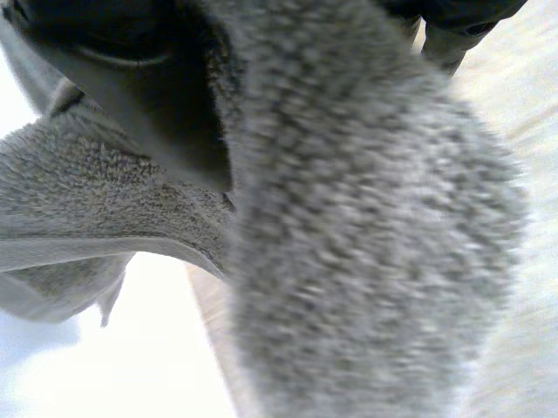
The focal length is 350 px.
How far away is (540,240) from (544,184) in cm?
9.3

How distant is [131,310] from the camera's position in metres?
0.54

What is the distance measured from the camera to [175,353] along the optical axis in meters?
0.58

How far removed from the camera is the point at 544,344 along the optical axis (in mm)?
506

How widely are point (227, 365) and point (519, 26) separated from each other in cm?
83.3

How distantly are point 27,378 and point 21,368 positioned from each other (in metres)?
0.01

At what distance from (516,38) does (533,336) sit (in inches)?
20.60

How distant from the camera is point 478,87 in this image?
0.63 metres

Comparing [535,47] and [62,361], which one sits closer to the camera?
[62,361]

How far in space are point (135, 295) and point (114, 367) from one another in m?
0.14

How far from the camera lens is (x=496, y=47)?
2.093ft

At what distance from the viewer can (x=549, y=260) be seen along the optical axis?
0.53 metres

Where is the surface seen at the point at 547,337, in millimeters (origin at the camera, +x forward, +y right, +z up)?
(506, 405, -196)

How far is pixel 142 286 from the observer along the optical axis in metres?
0.60

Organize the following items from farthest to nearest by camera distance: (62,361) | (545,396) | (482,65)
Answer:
(482,65) → (545,396) → (62,361)

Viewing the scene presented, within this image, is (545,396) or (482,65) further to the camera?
(482,65)

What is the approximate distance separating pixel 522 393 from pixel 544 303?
13.6 centimetres

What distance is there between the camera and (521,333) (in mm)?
519

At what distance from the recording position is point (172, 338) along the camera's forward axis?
596mm

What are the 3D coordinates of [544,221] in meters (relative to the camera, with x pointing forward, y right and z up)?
(0.546, 0.431, -0.025)

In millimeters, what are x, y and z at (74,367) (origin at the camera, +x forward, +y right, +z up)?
(388, -230, -184)

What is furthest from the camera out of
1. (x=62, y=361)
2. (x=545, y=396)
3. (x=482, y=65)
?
(x=482, y=65)
